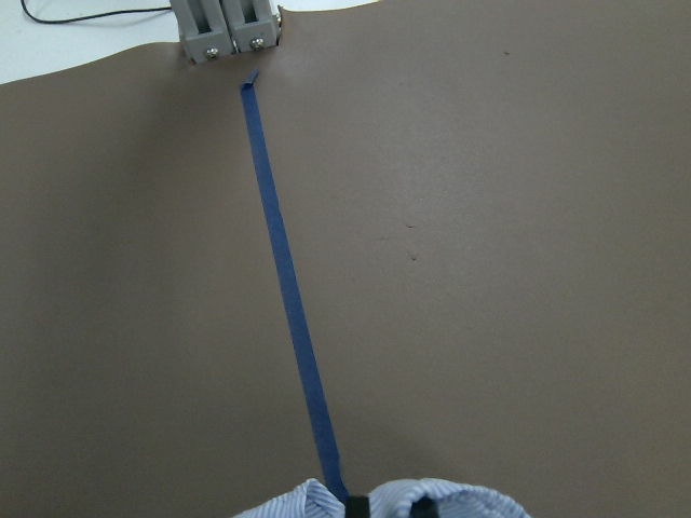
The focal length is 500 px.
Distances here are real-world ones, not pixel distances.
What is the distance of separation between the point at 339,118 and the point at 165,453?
9.01 inches

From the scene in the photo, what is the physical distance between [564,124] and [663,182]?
0.229ft

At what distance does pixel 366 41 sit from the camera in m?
0.366

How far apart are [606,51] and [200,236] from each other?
30.7 centimetres

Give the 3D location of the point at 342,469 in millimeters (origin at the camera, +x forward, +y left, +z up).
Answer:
(245, 2, -104)

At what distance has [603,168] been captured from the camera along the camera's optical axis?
12.29 inches

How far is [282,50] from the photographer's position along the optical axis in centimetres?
36.6

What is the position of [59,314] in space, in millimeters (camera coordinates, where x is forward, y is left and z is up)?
(288, 166, -33)

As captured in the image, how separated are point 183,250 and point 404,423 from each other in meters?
0.163

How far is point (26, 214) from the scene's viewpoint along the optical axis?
31.7 centimetres

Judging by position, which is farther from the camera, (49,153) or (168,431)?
(49,153)

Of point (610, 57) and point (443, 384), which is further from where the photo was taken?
point (610, 57)

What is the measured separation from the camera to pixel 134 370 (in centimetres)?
27.2

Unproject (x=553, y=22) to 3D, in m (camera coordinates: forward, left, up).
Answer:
(0.366, -0.152, 0.173)

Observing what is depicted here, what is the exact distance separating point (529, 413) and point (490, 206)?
0.400 feet

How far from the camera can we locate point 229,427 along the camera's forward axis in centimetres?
25.6

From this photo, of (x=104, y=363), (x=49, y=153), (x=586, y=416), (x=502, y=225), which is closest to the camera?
(x=586, y=416)

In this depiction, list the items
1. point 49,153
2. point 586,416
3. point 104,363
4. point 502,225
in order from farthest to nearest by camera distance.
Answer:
point 49,153
point 502,225
point 104,363
point 586,416

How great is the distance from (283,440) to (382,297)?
3.66 inches

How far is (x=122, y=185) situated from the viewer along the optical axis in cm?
32.3

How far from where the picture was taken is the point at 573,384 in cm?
25.8

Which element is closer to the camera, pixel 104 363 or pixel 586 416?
pixel 586 416

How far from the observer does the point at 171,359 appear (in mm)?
274
